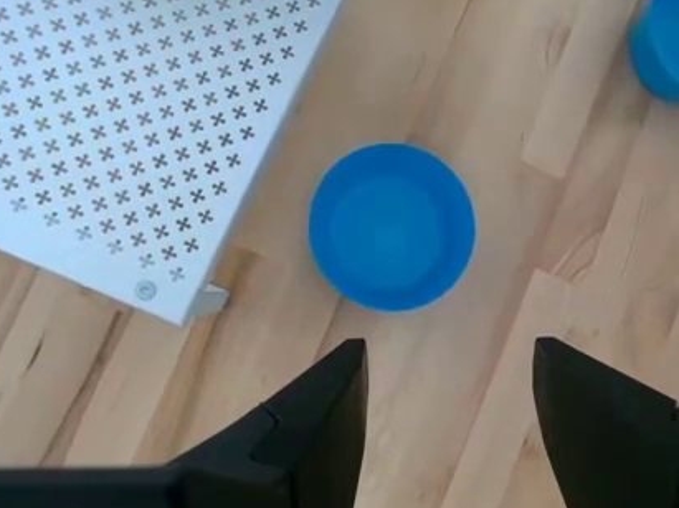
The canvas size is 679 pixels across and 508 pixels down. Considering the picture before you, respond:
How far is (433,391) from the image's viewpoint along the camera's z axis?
41.9 cm

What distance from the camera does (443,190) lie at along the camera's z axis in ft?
1.320

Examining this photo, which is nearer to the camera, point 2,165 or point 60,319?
point 2,165

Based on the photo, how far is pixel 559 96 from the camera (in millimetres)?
443

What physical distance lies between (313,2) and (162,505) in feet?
0.979

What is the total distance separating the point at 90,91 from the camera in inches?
11.21

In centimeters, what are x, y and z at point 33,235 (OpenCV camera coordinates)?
(-14.6, -0.9, 27.7)

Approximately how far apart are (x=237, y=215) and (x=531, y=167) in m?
0.267

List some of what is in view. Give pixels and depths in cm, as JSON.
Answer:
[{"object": "wooden table", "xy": [493, 368], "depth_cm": 42.3}]

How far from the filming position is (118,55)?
28.7 centimetres

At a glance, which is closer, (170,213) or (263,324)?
(170,213)

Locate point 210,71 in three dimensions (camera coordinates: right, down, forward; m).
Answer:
(-0.065, -0.094, 0.288)

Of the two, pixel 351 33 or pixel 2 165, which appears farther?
pixel 351 33

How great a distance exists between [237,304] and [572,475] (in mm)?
352

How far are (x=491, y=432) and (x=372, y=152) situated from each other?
0.243 m

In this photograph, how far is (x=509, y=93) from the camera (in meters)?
0.440

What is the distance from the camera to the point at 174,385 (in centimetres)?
40.8

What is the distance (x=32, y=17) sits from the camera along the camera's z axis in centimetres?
28.6
